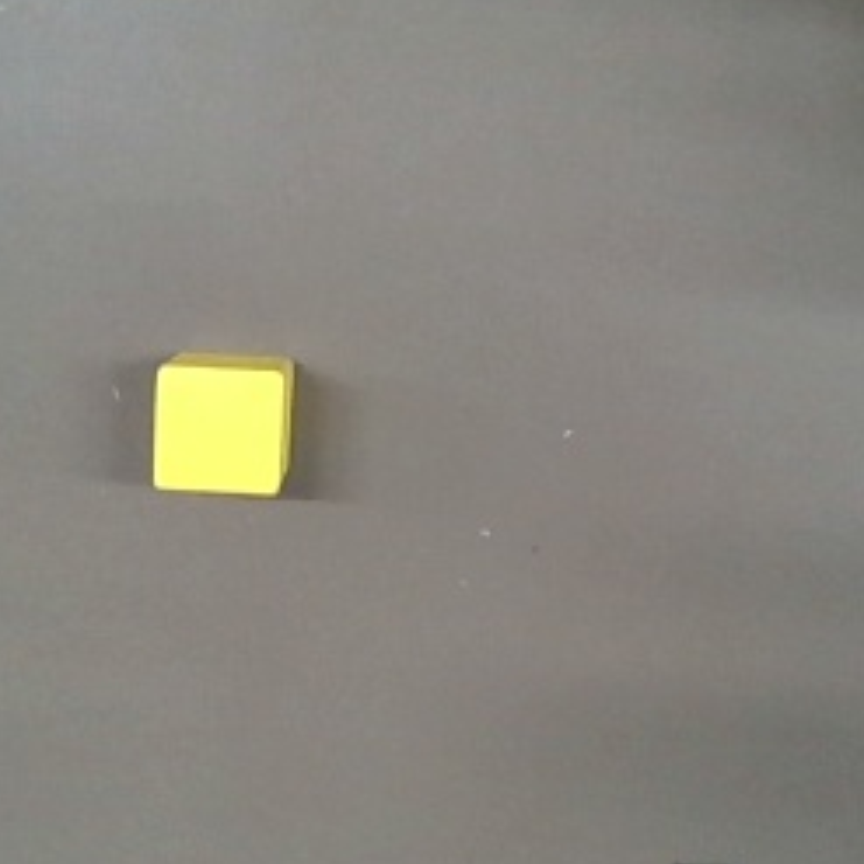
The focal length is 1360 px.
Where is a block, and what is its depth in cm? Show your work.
Position in the image: (218, 404)
Opposite edges: (223, 355), (223, 491)
Apparent size = 491 - 355 = 136 px
Real size ~ 5.3 cm
Depth = focal length * real size / apparent size = 1360 * 5.3 / 136 = 53.0 cm
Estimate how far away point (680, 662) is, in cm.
58.9
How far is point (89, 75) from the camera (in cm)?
55.2
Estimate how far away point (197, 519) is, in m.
0.58
